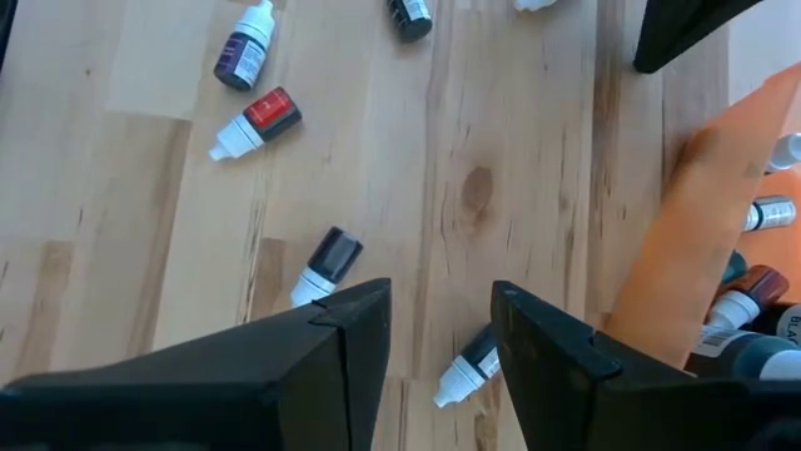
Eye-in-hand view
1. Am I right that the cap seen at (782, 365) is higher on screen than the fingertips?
No.
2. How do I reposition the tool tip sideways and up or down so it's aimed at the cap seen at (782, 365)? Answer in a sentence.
It needs 11.6 centimeters right and 3.6 centimeters down.
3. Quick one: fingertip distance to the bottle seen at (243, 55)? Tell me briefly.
approx 16.3 centimeters
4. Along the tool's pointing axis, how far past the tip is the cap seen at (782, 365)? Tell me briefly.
1.6 centimeters from the fingertips.
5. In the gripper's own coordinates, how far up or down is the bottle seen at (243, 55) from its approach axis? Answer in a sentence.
It's 6.5 centimeters up in the gripper's frame.
